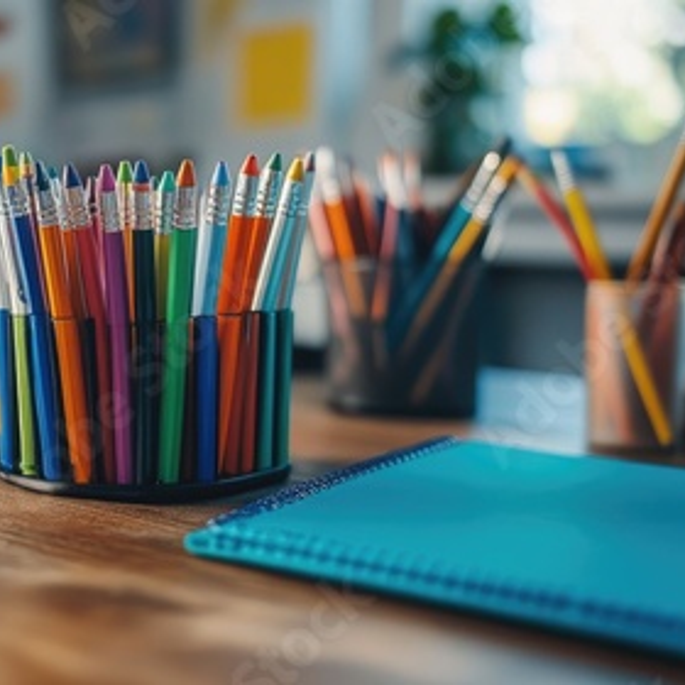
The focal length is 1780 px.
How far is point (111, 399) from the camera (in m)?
0.902
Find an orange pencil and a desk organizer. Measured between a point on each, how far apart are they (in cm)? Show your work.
Orange pencil: at (233, 307), depth ≈ 92.4 cm
Desk organizer: at (143, 326), depth ≈ 90.3 cm
Offset in the image plane ≈ 4.8 cm
Depth offset = 92.4 - 90.3 = 2.1 cm
Straight-line distance = √(offset in the image plane² + depth offset²) = √(4.8² + 2.1²) = 5.2 cm
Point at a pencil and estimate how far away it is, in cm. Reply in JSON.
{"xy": [35, 316], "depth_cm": 91.2}
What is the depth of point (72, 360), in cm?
90.6
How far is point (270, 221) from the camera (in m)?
0.931
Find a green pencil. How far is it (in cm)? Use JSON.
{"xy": [177, 324], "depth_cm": 90.8}
